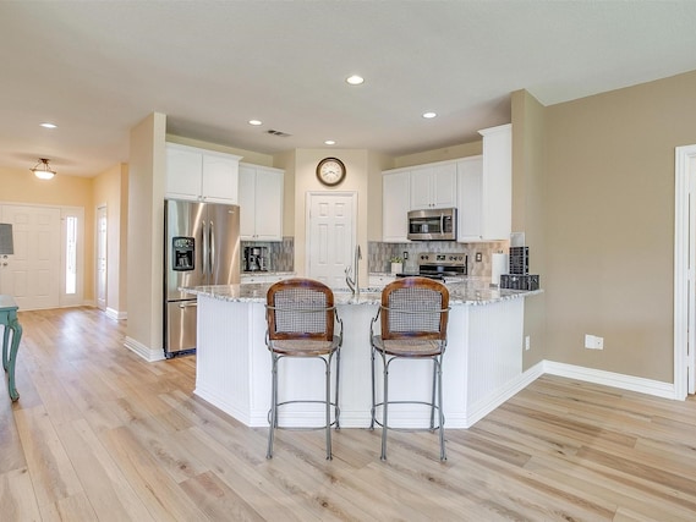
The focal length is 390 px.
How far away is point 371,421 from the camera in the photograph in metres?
2.63

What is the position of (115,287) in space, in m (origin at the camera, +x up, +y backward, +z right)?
(-0.46, -6.81, -4.00)

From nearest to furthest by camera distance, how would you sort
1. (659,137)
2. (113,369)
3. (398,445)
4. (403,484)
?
(403,484), (398,445), (659,137), (113,369)

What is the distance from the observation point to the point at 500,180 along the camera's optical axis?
3679 millimetres

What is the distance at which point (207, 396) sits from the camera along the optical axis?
3114 millimetres

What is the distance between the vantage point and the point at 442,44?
2720mm

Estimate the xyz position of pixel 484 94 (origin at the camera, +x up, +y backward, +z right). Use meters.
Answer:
(1.52, -3.57, 1.25)

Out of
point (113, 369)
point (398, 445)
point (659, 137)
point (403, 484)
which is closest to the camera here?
point (403, 484)

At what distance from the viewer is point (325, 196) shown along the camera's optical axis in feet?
18.2

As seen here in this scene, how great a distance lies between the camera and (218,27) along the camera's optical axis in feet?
8.30

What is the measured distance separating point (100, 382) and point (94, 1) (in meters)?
2.96

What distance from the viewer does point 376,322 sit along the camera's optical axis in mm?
2658

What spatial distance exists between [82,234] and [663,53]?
9.24m

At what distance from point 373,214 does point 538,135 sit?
243 centimetres

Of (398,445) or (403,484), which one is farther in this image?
(398,445)

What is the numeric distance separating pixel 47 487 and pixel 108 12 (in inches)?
105

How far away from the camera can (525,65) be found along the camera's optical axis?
2.99 metres

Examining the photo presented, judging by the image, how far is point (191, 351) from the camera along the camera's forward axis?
14.8 feet

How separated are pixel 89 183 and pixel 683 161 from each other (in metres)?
9.36

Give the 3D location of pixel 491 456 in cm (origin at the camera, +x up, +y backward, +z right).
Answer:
(-114, -227, 83)

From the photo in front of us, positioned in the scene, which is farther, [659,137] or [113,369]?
[113,369]

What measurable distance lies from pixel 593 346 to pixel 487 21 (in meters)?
2.88

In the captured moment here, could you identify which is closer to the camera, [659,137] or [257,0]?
[257,0]
